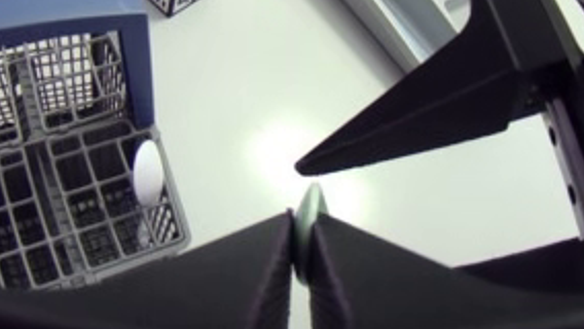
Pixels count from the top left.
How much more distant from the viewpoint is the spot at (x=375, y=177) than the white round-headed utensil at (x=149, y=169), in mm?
205 mm
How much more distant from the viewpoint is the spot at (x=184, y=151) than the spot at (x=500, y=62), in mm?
242 mm
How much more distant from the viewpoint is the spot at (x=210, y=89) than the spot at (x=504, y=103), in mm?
263 mm
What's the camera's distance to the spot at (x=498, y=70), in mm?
119 mm
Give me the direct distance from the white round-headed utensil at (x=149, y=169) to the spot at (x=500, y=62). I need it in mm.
152 mm
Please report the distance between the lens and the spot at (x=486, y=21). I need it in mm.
125 mm
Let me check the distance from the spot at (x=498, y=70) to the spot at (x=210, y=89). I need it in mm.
303 mm
